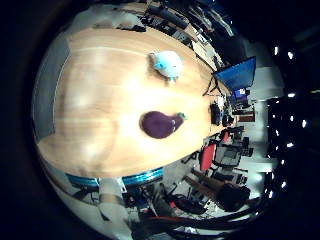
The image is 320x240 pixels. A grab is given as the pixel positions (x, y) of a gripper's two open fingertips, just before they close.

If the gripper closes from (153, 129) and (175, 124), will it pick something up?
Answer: No

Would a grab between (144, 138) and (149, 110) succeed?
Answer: No

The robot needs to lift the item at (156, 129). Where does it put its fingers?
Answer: [[163, 139], [167, 113]]

